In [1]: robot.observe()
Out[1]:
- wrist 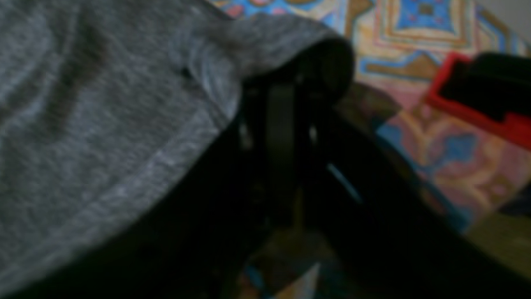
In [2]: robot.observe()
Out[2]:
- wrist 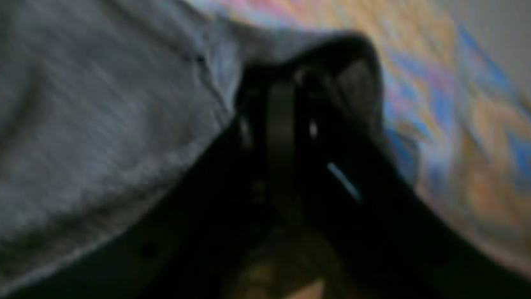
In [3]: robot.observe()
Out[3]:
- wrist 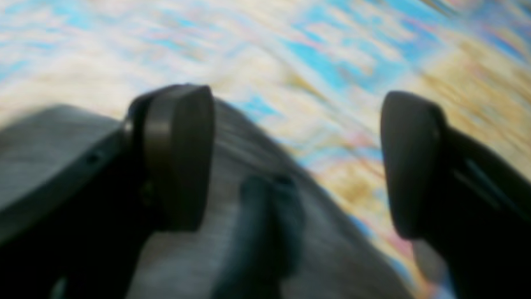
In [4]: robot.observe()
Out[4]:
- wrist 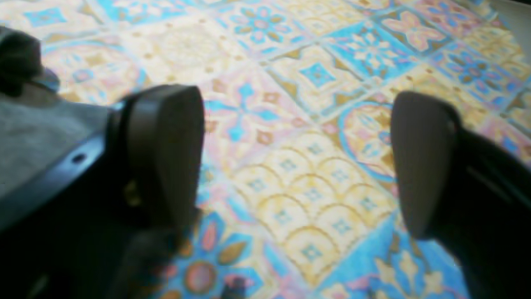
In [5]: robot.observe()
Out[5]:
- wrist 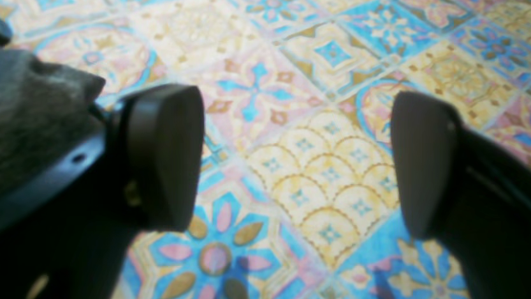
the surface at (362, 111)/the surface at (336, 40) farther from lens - the surface at (336, 40)
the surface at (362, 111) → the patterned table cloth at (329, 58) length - 63 mm
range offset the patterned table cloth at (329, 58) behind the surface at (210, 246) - 102 mm
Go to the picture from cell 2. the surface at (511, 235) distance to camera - 158 mm
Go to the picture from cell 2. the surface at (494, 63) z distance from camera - 188 mm
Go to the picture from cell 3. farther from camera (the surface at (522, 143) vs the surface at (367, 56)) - the surface at (367, 56)
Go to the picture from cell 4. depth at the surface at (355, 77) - 330 mm
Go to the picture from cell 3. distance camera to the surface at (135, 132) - 82 mm
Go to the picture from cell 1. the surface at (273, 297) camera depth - 130 mm
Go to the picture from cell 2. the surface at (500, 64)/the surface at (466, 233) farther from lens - the surface at (500, 64)
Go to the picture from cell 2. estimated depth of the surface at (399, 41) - 199 mm
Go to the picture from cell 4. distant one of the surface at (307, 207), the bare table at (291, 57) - the bare table at (291, 57)
